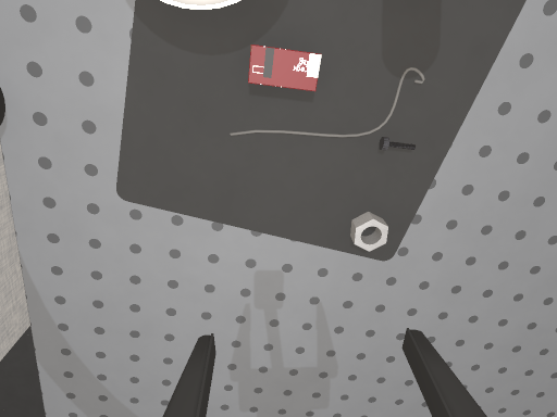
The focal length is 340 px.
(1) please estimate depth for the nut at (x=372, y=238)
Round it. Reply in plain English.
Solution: In camera coordinates, the nut at (x=372, y=238) has a depth of 0.41 metres.
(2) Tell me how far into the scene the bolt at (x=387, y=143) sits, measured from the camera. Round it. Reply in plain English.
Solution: From where the picture was taken, the bolt at (x=387, y=143) is about 0.36 metres away.
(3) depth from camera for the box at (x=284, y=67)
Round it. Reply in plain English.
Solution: The camera is separated from the box at (x=284, y=67) by 0.32 metres.
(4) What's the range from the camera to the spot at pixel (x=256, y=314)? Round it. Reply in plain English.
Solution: Relative to the camera, the spot at pixel (x=256, y=314) sits at a depth of 0.47 metres.
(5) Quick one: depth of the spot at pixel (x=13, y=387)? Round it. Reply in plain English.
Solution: The distance between the lens and the spot at pixel (x=13, y=387) is 1.57 metres.
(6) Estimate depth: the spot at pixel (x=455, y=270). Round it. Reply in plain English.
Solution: The spot at pixel (x=455, y=270) appears at a camera distance of 0.45 metres.
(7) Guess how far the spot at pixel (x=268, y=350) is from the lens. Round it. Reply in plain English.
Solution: The distance between the camera and the spot at pixel (x=268, y=350) comes out to 0.50 metres.
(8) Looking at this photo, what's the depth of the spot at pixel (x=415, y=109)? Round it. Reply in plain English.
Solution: The distance between the lens and the spot at pixel (x=415, y=109) is 0.36 metres.
